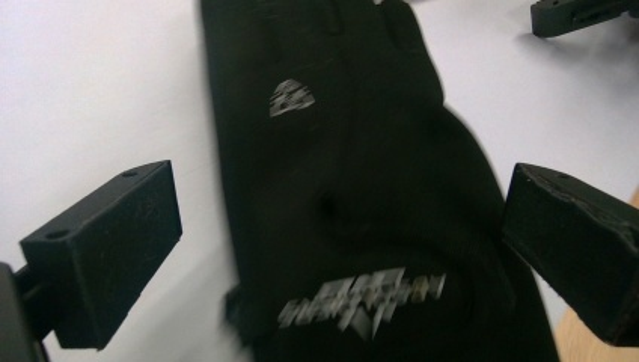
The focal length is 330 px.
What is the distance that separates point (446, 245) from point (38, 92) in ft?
0.591

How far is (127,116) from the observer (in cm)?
14.8

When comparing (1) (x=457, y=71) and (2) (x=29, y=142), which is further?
(1) (x=457, y=71)

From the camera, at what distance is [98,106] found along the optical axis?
14.8cm

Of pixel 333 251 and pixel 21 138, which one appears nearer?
pixel 333 251

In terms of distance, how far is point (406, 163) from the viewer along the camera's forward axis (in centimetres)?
8.9

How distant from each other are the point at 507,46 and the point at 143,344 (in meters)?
0.236

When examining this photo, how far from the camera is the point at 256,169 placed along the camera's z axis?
0.291ft

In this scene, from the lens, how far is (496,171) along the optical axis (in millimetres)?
161

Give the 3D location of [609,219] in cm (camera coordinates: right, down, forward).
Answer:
(4.3, 0.6, 4.8)

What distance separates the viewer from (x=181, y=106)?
0.503ft

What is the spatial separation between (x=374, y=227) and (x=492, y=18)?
0.188 m

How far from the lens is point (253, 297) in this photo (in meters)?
0.075

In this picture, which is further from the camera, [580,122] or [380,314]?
[580,122]

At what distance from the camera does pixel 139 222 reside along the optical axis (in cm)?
6.0

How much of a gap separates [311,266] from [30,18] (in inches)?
7.53

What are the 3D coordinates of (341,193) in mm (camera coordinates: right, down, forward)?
(6, 3, 85)

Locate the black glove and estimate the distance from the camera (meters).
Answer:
(354, 187), 0.086 meters
